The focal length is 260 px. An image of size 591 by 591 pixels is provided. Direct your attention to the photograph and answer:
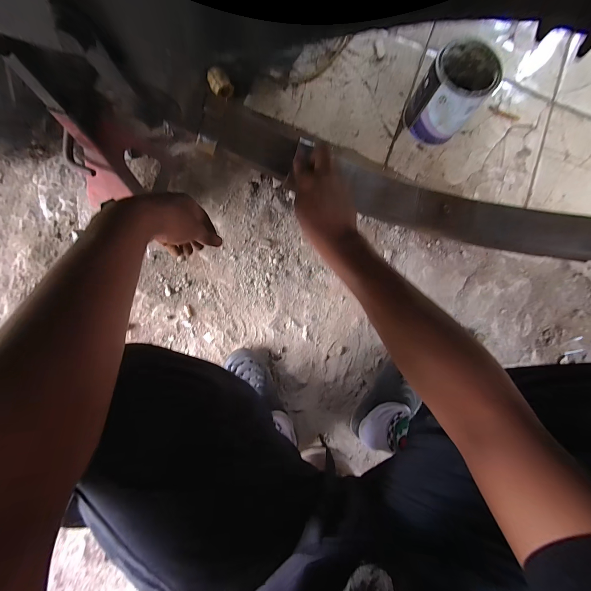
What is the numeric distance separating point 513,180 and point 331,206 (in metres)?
0.665

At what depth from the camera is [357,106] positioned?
687 mm

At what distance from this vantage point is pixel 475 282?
652 millimetres

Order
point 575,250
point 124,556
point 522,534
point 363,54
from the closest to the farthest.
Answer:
point 522,534, point 124,556, point 575,250, point 363,54

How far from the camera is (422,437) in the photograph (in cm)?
44.0

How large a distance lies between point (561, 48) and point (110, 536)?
133.7 cm

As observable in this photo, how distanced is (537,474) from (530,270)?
2.221 ft

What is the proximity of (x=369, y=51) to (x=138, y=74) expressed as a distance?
70.1 centimetres

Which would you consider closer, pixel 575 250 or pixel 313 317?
pixel 575 250

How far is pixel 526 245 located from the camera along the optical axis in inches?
16.95

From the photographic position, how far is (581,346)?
68.1cm

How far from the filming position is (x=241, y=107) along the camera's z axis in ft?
2.116

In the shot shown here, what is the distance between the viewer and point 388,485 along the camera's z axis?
385mm

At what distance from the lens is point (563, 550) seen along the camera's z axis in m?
0.170

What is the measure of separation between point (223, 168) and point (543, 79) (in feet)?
2.971

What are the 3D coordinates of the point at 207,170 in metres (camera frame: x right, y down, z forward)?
(-0.210, -0.299, 0.631)

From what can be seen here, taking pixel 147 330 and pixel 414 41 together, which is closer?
pixel 147 330

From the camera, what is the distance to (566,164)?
70.6cm

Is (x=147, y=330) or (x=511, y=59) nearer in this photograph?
(x=147, y=330)

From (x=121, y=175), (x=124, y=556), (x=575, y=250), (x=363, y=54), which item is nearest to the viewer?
(x=124, y=556)

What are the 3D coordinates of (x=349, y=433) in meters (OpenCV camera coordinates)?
(0.130, 0.330, 0.632)

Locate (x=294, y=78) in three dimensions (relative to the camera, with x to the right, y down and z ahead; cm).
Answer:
(-0.1, -55.5, 67.4)

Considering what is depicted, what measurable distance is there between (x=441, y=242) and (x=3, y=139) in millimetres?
1000
